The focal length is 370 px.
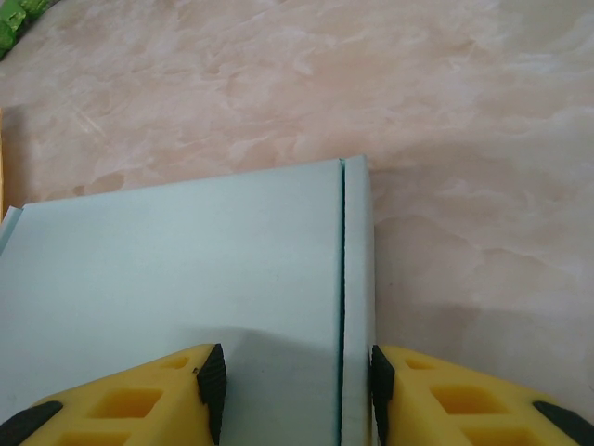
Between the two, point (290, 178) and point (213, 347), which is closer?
point (213, 347)

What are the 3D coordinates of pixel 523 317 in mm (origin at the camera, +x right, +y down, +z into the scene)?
(73, 29, 116)

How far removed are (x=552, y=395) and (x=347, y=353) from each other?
66 mm

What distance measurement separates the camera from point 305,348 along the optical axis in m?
0.091

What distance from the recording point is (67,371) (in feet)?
0.366

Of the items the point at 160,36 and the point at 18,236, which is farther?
the point at 160,36

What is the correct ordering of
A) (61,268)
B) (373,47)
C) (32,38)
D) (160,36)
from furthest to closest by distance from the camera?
(32,38)
(160,36)
(373,47)
(61,268)

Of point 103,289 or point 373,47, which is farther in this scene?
point 373,47

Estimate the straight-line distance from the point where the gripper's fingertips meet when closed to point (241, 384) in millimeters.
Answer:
16

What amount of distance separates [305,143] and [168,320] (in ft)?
0.367

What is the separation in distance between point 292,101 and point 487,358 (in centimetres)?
15.6

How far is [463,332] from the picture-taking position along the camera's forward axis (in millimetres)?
120

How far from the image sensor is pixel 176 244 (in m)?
0.120

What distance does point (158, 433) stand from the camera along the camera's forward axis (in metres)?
0.055

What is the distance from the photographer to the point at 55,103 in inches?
11.61

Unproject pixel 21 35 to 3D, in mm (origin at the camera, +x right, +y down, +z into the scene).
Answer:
(-305, -211, 400)

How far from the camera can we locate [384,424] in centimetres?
8.2

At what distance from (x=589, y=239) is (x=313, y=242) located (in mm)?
96

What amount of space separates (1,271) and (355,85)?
18.1 centimetres

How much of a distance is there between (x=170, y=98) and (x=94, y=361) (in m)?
0.187

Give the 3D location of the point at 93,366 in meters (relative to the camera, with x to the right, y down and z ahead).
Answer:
(-0.062, 0.042, 0.109)

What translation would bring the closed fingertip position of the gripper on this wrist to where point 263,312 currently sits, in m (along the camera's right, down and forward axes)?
(-0.010, -0.012, 0.006)

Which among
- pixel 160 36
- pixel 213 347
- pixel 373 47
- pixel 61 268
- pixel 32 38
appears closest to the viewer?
pixel 213 347

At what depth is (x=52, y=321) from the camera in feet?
0.401

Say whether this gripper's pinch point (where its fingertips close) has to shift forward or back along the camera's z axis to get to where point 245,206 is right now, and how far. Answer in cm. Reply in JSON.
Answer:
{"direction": "forward", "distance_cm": 2.5}

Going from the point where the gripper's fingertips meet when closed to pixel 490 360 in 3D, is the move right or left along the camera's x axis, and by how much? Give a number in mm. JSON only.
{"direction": "right", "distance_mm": 60}

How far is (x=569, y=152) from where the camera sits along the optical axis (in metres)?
0.139
